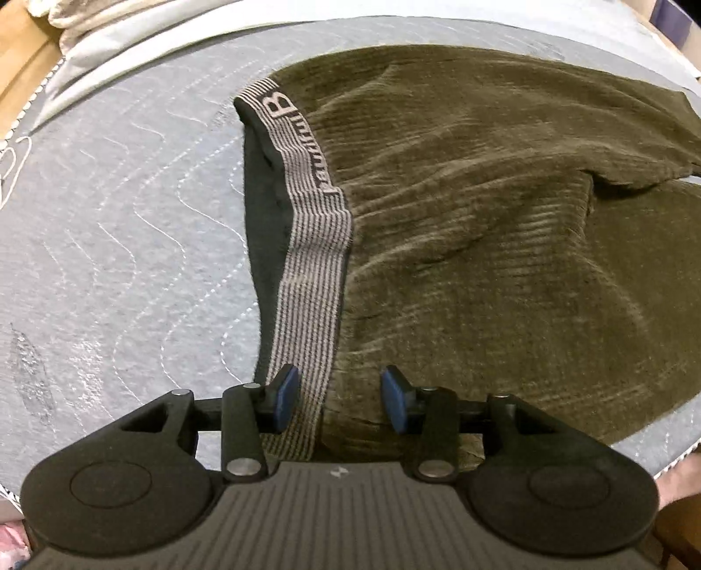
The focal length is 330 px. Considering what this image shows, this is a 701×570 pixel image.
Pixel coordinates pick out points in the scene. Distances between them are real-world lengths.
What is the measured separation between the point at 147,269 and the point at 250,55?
322mm

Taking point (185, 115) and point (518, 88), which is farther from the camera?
point (185, 115)

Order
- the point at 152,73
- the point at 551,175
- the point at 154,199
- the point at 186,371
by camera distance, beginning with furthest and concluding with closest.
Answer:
1. the point at 152,73
2. the point at 154,199
3. the point at 186,371
4. the point at 551,175

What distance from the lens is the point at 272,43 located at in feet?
1.131

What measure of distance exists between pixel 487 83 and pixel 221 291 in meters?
0.316

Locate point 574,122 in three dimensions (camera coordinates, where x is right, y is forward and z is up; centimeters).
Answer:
(22.6, 22.2, 17.1)

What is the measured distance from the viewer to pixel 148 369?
0.232 m

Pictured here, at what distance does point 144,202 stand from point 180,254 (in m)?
0.089

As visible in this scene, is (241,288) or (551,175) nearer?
(551,175)

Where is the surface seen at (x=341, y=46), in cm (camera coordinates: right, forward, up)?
(-0.3, 33.3, 33.0)

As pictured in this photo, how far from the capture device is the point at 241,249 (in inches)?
10.16

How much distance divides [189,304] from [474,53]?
379 mm

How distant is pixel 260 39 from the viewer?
350mm

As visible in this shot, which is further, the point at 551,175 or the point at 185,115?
the point at 185,115

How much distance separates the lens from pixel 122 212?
0.279 meters

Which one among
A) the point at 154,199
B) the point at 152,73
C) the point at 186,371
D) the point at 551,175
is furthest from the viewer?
the point at 152,73

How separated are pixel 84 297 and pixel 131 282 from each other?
0.069 meters

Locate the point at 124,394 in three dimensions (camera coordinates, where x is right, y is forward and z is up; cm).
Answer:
(-19.1, 22.5, -8.5)

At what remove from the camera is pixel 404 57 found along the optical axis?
0.809 ft

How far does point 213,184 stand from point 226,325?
0.462 feet

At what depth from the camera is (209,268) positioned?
0.837 feet

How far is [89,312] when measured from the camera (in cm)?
24.9

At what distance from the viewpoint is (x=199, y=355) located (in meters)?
0.233
